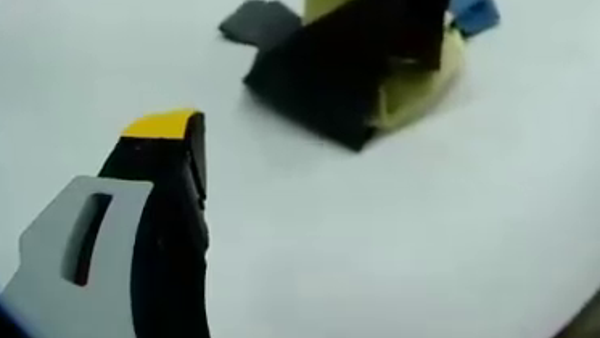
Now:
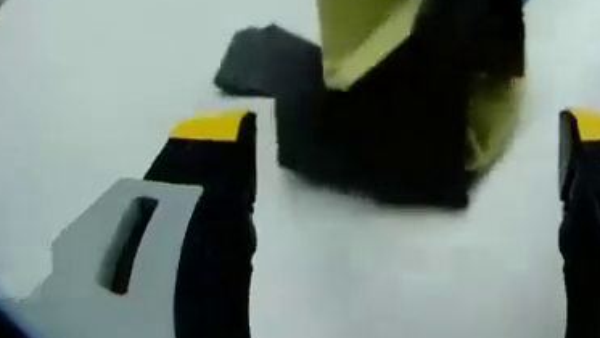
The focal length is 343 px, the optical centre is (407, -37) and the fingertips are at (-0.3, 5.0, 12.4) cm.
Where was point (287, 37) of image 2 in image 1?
[283, 10]
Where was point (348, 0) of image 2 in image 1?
out of view
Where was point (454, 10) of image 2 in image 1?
[382, 5]
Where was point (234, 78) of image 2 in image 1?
[235, 30]
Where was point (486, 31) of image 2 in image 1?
[408, 27]
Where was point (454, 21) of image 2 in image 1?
[382, 14]
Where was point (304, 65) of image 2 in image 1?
[287, 29]
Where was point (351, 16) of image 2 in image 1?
out of view
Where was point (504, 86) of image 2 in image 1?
[423, 74]
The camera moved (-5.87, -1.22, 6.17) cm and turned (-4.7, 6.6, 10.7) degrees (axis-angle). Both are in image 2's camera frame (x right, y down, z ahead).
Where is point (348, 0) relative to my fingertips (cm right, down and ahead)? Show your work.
In image 1: out of view, so can't triangulate
Depth ≈ 20.0 cm
Right of the camera = (x − centre x) × depth / focal length = (348 − 407) × 20.0 / 343 = -3.4 cm
Down from the camera = (y − centre y) × depth / focal length = (0 − (-37)) × 20.0 / 343 = 2.2 cm
Offset = (right, down, depth) − fingertips = (-3.4, 2.2, 20.0) − (-0.3, 5.0, 12.4) = (-3.1, -2.8, 7.6) cm
Between the fingers? no
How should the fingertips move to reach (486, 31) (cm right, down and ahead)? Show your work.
In image 1: (408, 27)
Lens distortion: small
Without the rotation = (408, 27) rotated by (4.7, -6.6, -10.7) degrees = (378, 1)
Disparity in x = 378 − 486 = -108 px
Pixels from centre = 378 − 407 = -29 px
Depth = (focal length × move right − pixels from centre × move ahead) / disparity = (343 × (-5.87) − (-29) × 6.17) / (-108) = (-2013.41 − (-178.93)) / (-108) = -1834.48 / (-108) = 17.0 cm
Right of the camera ≈ 4.0 cm
Down from the camera ≈ 3.5 cm
Offset = (right, down, depth) − fingertips = (4.0, 3.5, 17.0) − (-0.3, 5.0, 12.4) = (4.3, -1.5, 4.6) cm
Between the fingers? no
